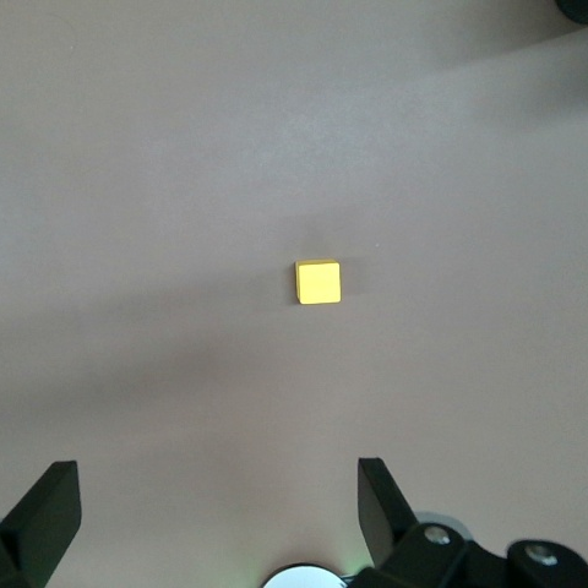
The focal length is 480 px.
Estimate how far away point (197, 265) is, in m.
0.633
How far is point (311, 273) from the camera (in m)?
0.586
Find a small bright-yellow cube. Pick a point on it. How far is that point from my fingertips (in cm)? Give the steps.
Where the fingertips would meet: at (219, 468), depth ≈ 16.4 cm
Small bright-yellow cube: at (316, 276), depth ≈ 58.6 cm
Forward = object depth - fingertip depth = 58.6 - 16.4 = 42.2 cm
Right of the fingertips ≈ 9.3 cm
Down from the fingertips ≈ -8.4 cm
Straight-line distance = √(forward² + right² + down²) = √(42.2² + 9.3² + (-8.4)²) = 44.0 cm
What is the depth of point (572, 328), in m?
0.643
